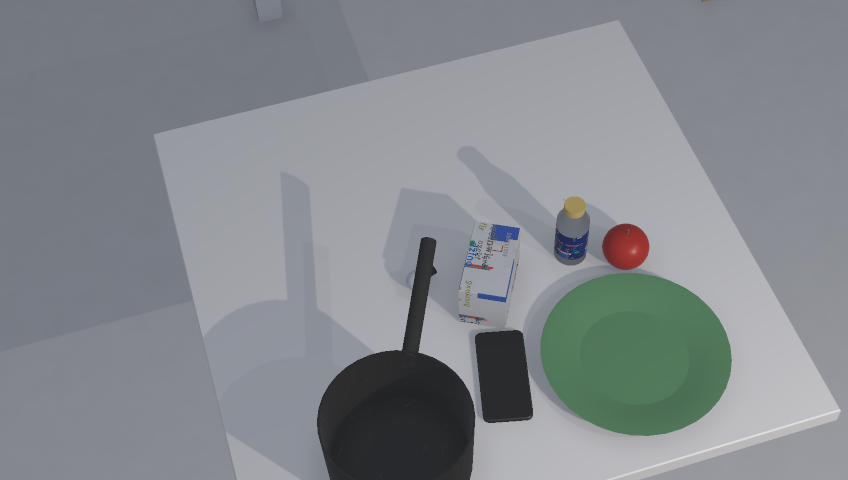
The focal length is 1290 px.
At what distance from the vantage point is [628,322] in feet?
5.993

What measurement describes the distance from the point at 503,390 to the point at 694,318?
29.4 centimetres

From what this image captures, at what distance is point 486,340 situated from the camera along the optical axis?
181.2 cm

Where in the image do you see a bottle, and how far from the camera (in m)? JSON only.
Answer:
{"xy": [572, 232], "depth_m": 1.828}

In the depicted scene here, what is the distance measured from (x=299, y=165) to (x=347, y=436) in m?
0.487

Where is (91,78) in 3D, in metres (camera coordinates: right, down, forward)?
(-0.852, -0.414, 3.302)

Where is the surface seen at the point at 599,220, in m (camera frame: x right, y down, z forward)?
(0.264, -0.029, 1.940)

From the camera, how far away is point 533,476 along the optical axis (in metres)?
1.695

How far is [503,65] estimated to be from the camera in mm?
2136

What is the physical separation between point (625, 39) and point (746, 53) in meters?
1.226

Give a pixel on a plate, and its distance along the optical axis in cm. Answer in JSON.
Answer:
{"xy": [636, 354], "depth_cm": 179.5}

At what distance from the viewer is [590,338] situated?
1.813 metres

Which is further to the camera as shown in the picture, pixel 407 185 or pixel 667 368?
pixel 407 185

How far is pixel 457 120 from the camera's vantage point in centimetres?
206.7

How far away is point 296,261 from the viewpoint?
191.3 cm

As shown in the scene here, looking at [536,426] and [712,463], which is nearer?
[536,426]

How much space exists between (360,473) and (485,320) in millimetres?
287

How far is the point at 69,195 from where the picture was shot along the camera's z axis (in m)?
3.076

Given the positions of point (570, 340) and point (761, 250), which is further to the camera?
point (761, 250)
